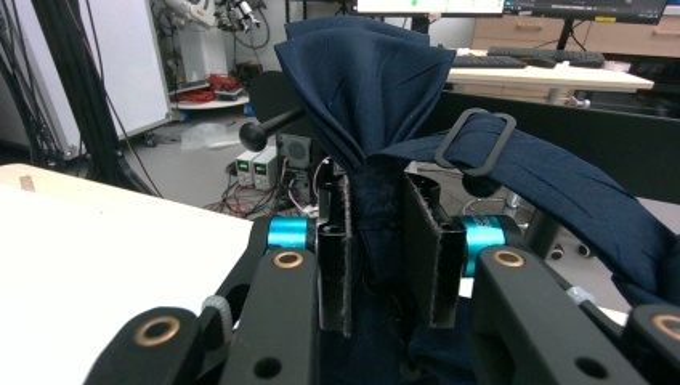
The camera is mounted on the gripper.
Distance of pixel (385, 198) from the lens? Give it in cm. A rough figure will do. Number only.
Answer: 10
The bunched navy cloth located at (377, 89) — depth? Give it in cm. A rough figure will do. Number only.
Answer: 10
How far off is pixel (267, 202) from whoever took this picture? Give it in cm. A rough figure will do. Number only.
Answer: 159
